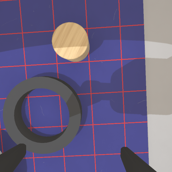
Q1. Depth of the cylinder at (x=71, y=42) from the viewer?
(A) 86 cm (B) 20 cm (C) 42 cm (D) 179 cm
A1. B

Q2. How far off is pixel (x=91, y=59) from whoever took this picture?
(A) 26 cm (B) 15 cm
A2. A

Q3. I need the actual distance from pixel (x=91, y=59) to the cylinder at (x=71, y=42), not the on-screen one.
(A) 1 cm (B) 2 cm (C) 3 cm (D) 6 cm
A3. D

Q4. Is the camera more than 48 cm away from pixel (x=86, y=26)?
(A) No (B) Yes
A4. A

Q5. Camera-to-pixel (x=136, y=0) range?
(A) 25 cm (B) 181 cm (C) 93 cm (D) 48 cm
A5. A

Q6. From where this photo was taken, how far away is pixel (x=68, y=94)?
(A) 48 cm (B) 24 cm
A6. B

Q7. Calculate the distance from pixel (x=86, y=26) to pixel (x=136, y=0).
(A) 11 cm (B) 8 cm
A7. B

